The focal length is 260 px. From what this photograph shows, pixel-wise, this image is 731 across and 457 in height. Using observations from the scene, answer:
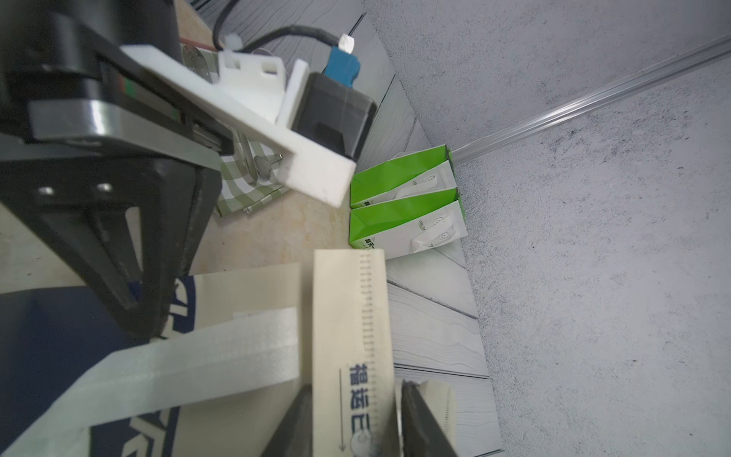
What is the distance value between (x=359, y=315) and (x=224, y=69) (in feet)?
0.361

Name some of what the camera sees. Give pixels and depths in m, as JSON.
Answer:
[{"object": "perforated seal strip", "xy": [367, 305], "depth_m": 0.092}]

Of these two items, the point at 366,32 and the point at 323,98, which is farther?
the point at 366,32

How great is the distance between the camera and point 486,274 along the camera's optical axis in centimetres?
62.1

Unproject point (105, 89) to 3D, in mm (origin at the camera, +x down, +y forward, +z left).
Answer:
(-43, 76, 76)

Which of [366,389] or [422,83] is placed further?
[422,83]

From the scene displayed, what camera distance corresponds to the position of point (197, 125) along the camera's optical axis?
0.406ft

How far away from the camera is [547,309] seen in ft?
1.769

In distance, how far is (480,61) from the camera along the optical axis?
54.3 centimetres

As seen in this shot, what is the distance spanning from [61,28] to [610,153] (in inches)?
32.37

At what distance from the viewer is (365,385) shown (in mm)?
87

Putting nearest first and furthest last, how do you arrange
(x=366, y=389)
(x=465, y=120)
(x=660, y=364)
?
1. (x=366, y=389)
2. (x=660, y=364)
3. (x=465, y=120)

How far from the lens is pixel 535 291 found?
0.560 metres

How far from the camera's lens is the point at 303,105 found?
10.3 cm

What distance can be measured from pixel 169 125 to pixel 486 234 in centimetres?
67.6

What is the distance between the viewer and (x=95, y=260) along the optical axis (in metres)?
0.111

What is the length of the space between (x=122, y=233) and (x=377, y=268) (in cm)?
13.1

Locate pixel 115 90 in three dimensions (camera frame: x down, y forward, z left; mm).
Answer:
(-44, 79, 75)
